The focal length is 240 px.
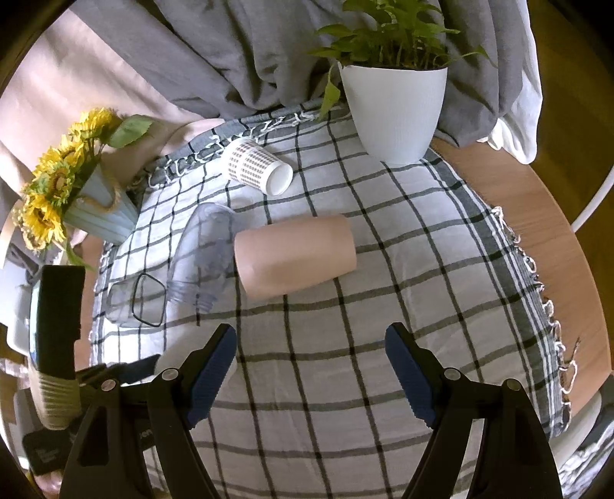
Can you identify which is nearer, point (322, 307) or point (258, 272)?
point (258, 272)

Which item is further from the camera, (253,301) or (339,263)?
(253,301)

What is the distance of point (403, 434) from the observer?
0.161 meters

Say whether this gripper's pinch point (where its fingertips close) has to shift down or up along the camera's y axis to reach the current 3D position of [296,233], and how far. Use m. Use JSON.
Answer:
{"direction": "up", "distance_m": 0.063}

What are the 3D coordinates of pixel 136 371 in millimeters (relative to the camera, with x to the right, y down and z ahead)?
(-158, 99, 156)

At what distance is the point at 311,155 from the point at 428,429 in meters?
0.387

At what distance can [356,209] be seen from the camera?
280 millimetres

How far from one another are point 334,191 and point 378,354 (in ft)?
0.680

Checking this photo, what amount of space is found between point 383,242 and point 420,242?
0.042 metres

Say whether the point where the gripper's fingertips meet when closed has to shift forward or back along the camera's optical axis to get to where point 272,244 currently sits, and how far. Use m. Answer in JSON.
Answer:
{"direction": "forward", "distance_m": 0.074}

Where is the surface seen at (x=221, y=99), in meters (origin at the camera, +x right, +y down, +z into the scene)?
(-0.159, -0.294, 0.331)

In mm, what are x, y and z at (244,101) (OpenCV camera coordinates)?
(-122, -300, 353)

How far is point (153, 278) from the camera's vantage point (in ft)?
0.996

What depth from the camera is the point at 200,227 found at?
0.245m

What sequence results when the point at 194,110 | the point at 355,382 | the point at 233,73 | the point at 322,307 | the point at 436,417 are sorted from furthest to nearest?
the point at 194,110
the point at 233,73
the point at 322,307
the point at 355,382
the point at 436,417

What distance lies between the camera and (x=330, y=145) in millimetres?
348

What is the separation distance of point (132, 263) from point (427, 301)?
455 millimetres

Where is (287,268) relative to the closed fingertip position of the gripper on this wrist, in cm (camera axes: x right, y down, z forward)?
(-2.1, -3.1, 7.3)

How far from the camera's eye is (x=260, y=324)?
241 mm

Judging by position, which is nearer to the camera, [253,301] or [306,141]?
[253,301]

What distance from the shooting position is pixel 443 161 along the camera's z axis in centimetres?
27.9

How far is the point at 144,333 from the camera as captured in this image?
0.877 feet

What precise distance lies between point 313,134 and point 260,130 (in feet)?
0.336

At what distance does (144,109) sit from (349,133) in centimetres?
39.7

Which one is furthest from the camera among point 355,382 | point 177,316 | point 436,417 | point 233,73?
point 233,73

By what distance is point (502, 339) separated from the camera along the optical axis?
6.75 inches

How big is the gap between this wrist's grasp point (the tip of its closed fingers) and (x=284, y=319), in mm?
114
